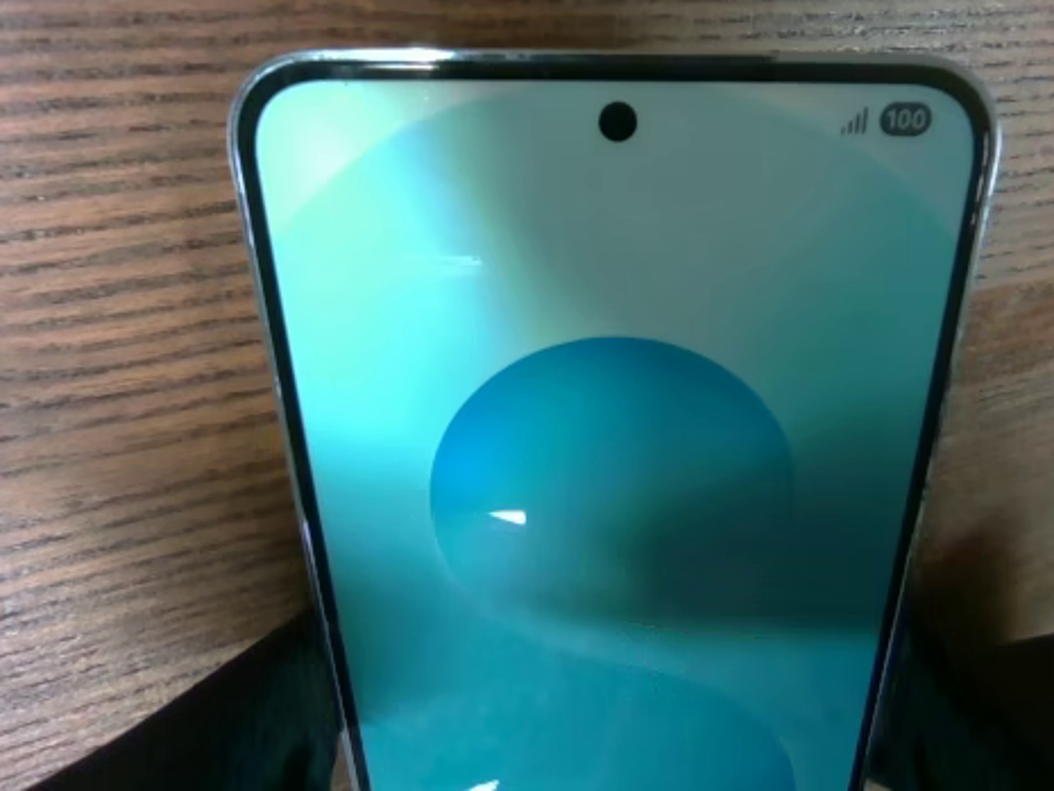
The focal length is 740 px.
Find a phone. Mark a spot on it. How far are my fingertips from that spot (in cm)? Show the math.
Where the fingertips would meet: pixel (611, 645), depth ≈ 9.5 cm
Phone: pixel (613, 257), depth ≈ 6.8 cm
Ahead = object depth - fingertip depth = 6.8 - 9.5 = -2.7 cm
Right of the fingertips ≈ 0.0 cm
Down from the fingertips ≈ -4.6 cm
Total distance = √(ahead² + right² + down²) = √((-2.7)² + 0.0² + (-4.6)²) = 5.3 cm
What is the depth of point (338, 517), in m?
0.078
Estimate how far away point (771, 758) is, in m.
0.095
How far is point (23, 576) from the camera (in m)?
0.079
